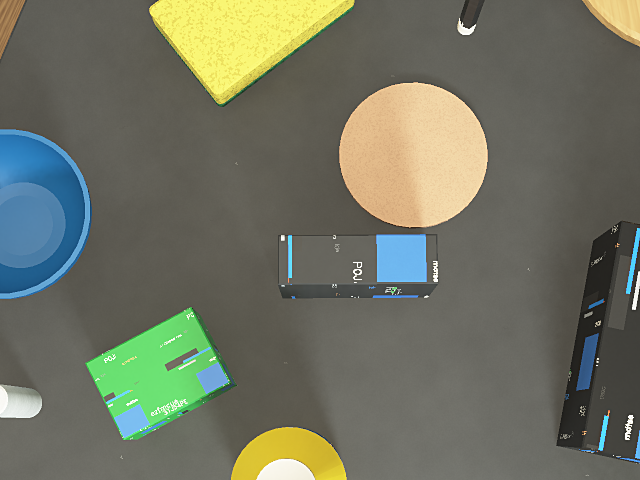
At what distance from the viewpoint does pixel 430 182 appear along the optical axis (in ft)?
2.356

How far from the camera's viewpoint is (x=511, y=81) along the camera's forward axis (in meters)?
0.732

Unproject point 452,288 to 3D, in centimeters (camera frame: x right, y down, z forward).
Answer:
(8.1, 3.0, 71.2)

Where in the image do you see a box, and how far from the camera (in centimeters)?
(357, 266), 64.4 centimeters

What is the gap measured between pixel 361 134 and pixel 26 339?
240mm

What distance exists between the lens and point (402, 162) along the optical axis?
720mm

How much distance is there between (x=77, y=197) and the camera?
703 millimetres

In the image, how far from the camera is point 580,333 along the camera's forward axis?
0.694 metres

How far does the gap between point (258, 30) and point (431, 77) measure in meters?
0.113

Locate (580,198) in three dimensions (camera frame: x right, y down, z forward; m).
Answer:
(0.161, -0.026, 0.720)

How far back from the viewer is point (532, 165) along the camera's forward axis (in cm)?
72.4

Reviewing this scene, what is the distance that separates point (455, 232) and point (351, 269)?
101 mm

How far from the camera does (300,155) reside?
2.380 feet

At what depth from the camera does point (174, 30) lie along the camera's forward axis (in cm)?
70.7

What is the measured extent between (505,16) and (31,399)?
0.373 meters
